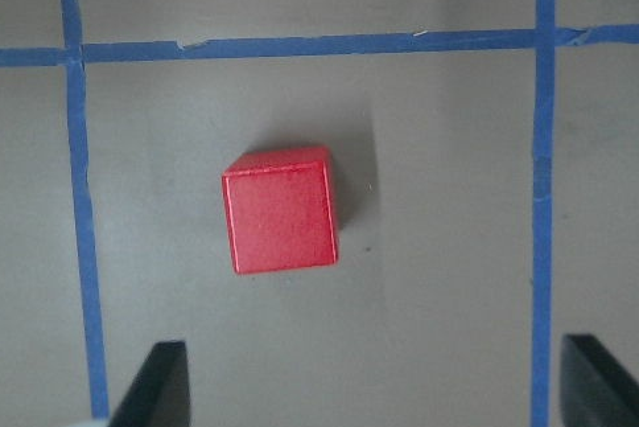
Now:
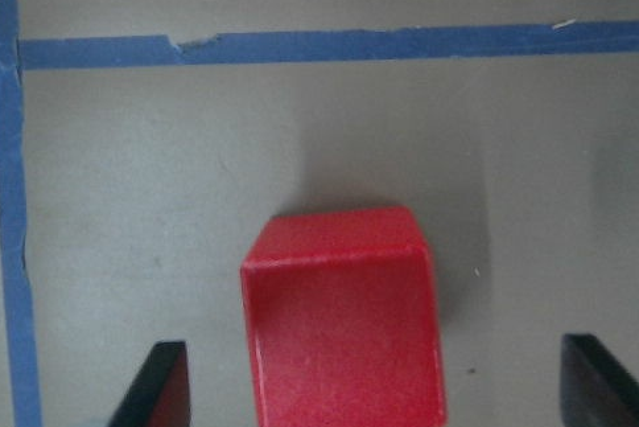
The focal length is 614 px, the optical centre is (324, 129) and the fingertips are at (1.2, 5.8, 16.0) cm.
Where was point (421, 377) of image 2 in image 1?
[323, 235]
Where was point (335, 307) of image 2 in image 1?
[274, 197]
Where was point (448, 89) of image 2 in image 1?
[350, 73]
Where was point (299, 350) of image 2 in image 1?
[254, 221]
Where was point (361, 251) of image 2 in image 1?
[289, 165]
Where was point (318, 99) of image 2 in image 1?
[270, 80]
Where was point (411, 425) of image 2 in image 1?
[318, 262]
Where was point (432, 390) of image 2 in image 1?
[329, 242]
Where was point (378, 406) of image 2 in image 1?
[299, 252]
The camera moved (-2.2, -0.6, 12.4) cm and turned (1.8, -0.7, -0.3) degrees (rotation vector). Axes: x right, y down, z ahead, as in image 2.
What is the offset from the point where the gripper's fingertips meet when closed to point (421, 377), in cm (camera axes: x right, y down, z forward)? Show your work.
Match in image 1: (323, 235)
Lens distortion: small
Corrected for the turn = (323, 235) rotated by (-1.8, 0.7, 0.3) degrees = (330, 255)
Disparity in y = 255 - 377 = -122 px
Pixels from centre = 255 - 129 = 126 px
Depth = (focal length × move down - pixels from centre × move ahead) / disparity = (614 × (-0.6) - 126 × 12.4) / (-122) = (-368.4 - 1562.4) / (-122) = -1930.8 / (-122) = 15.8 cm
Right of the camera = (x - centre x) × depth / focal length = (421 - 324) × 15.8 / 614 = 2.5 cm
Down from the camera = (y - centre y) × depth / focal length = (377 - 129) × 15.8 / 614 = 6.4 cm
Offset = (right, down, depth) - fingertips = (2.5, 6.4, 15.8) - (1.2, 5.8, 16.0) = (1.3, 0.6, -0.2) cm
Between the fingers? yes
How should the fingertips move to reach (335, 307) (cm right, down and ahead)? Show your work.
Match in image 1: (274, 197)
Lens distortion: small
Corrected for the turn = (274, 197) rotated by (-1.8, 0.7, 0.3) degrees = (281, 216)
Disparity in y = 216 - 307 = -91 px
Pixels from centre = 216 - 129 = 87 px
Depth = (focal length × move down - pixels from centre × move ahead) / disparity = (614 × (-0.6) - 87 × 12.4) / (-91) = (-368.4 - 1078.8) / (-91) = -1447.2 / (-91) = 15.9 cm
Right of the camera = (x - centre x) × depth / focal length = (335 - 324) × 15.9 / 614 = 0.3 cm
Down from the camera = (y - centre y) × depth / focal length = (307 - 129) × 15.9 / 614 = 4.6 cm
Offset = (right, down, depth) - fingertips = (0.3, 4.6, 15.9) - (1.2, 5.8, 16.0) = (-0.9, -1.2, -0.1) cm
Between the fingers? maybe
